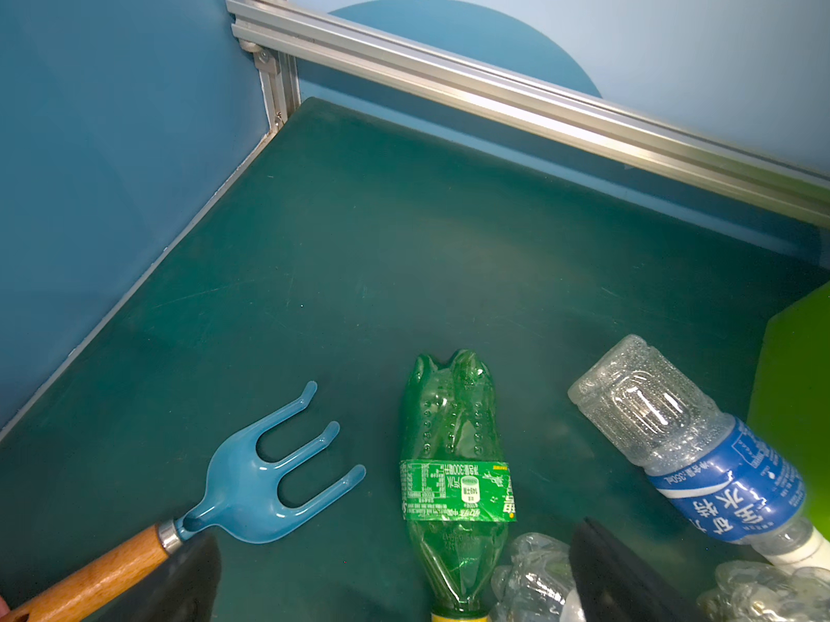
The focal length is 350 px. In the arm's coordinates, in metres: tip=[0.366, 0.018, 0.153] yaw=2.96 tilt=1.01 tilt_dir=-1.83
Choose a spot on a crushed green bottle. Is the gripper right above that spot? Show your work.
Crushed green bottle: at (454, 430)
Spot straight below the gripper: (361, 555)
Offset right in the image ≈ 0.053 m
Offset up in the image ≈ 0.060 m
Image right, in the arm's axes = (cos(yaw), sin(yaw)) = (cos(2.96), sin(2.96)) = (-0.984, 0.181)
Image up, in the arm's axes = (-sin(yaw), cos(yaw)) = (-0.181, -0.984)
Move = offset right × image right + offset up × image up = 0.053 × (-0.984, 0.181) + 0.060 × (-0.181, -0.984) = (-0.063, -0.049) m
New position = tip + move = (0.366, 0.018) + (-0.063, -0.049) = (0.303, -0.031) m
Distance to move = √((-0.063)² + (-0.049)²) = 0.080 m
Lined up (within 0.02 m)? 0.080 ≥ 0.02, so no
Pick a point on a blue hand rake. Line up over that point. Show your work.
Blue hand rake: at (264, 483)
Spot straight below the gripper: (361, 555)
Offset right in the image ≈ -0.063 m
Offset up in the image ≈ 0.037 m
Image right, in the arm's axes = (cos(yaw), sin(yaw)) = (cos(2.96), sin(2.96)) = (-0.984, 0.181)
Image up, in the arm's axes = (-sin(yaw), cos(yaw)) = (-0.181, -0.984)
Move = offset right × image right + offset up × image up = -0.063 × (-0.984, 0.181) + 0.037 × (-0.181, -0.984) = (0.055, -0.048) m
New position = tip + move = (0.366, 0.018) + (0.055, -0.048) = (0.421, -0.030) m
Distance to move = √(0.055² + (-0.048)²) = 0.073 m
Lined up before the move (within 0.02 m)? 0.073 ≥ 0.02, so no
